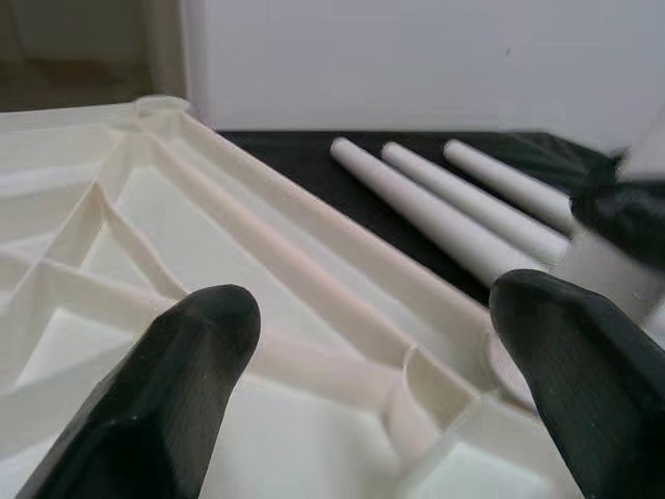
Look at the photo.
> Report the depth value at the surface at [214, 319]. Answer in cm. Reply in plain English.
8.0 cm from the camera.
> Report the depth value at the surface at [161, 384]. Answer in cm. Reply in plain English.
6.1 cm from the camera.
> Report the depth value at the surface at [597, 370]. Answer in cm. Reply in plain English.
6.6 cm from the camera.
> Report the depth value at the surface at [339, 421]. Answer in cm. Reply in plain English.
16.2 cm from the camera.
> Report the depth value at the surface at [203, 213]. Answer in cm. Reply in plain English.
27.3 cm from the camera.
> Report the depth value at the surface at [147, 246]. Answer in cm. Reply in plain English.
22.7 cm from the camera.
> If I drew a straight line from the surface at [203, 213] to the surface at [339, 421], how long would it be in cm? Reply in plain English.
They're about 16.7 cm apart.
